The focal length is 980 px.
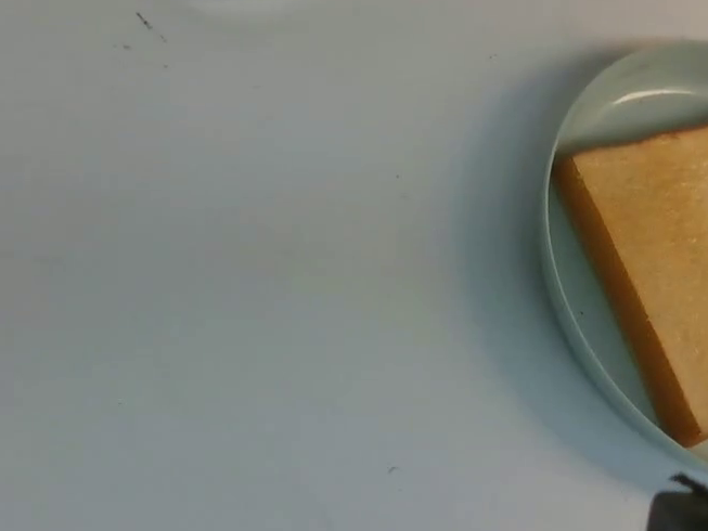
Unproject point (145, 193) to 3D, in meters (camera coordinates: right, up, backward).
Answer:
(-0.071, 0.024, -0.332)

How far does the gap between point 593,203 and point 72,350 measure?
0.637 ft

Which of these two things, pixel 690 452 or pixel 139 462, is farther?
pixel 690 452

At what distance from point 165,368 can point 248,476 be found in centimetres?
4.4

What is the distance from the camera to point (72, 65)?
13.39 inches

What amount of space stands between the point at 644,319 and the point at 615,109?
0.099 m

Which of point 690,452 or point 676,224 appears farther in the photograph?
point 676,224

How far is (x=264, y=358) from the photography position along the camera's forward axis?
0.324 metres

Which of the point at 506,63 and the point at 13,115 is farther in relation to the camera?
the point at 506,63

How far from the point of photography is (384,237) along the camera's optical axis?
1.167 ft

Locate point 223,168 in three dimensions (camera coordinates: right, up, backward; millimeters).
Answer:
(-46, 34, -345)

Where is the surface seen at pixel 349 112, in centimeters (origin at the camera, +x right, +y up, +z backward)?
(-0.2, 5.8, -37.1)

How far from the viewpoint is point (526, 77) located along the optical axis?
0.405 m

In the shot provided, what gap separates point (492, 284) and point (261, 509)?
4.78 inches

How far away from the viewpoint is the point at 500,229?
373 millimetres

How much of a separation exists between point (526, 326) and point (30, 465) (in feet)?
0.590

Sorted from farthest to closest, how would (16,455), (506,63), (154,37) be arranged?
(506,63) → (154,37) → (16,455)

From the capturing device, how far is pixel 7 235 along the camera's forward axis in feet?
1.021

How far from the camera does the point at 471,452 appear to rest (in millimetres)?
336

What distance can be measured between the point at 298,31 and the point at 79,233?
0.118m

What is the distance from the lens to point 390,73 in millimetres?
383

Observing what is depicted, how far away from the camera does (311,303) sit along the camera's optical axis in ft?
1.105

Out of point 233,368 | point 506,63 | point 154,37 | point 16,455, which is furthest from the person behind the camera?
point 506,63
